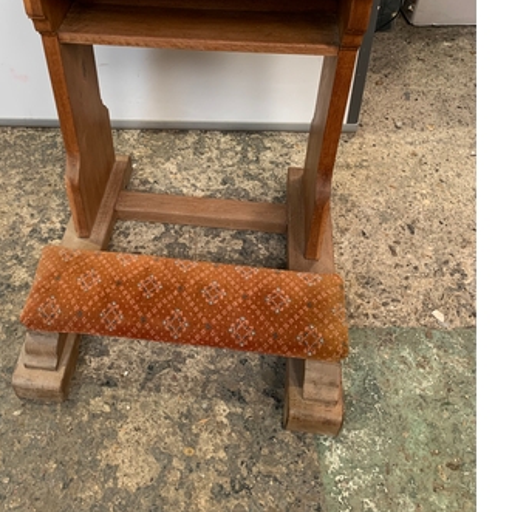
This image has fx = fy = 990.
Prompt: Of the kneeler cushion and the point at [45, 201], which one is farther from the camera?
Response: The point at [45, 201].

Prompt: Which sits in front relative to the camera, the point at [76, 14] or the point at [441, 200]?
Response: The point at [76, 14].

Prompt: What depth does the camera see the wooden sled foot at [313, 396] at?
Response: 5.5 feet.

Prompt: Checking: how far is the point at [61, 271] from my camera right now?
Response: 5.6 feet.

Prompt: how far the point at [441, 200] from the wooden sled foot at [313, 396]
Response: 2.0 feet.

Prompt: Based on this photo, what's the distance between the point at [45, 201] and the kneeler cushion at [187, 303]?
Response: 1.8 feet.

